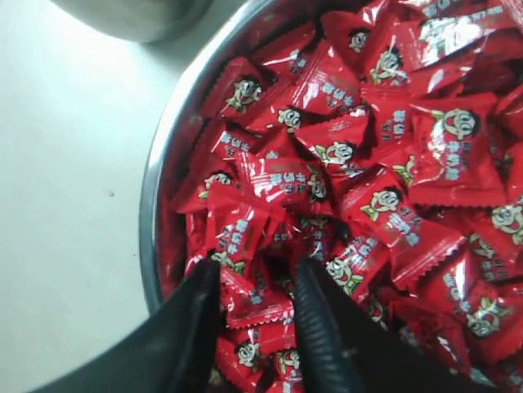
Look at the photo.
### Tell me the along-axis distance from the gripper's tips to the steel bowl at [260, 20].
0.073 meters

### In gripper terms, how much left/right and up/down until the tool tip points at the steel bowl at [260, 20]?
0.001 meters right, then 0.075 meters up

